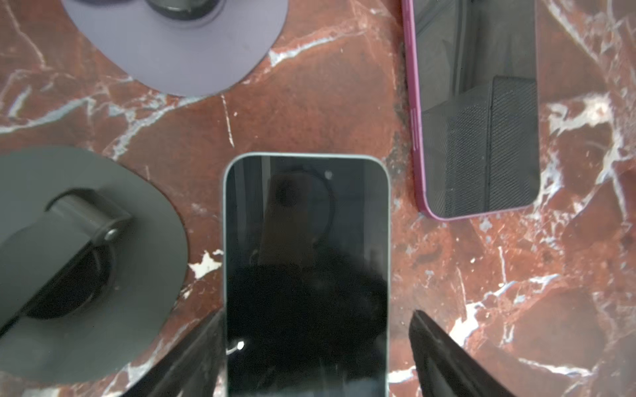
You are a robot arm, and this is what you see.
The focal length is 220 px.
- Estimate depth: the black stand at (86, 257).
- 3.2 in
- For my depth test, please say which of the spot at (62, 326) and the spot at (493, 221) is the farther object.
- The spot at (493, 221)
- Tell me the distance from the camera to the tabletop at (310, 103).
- 4.1 in
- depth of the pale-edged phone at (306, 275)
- 3.8 in
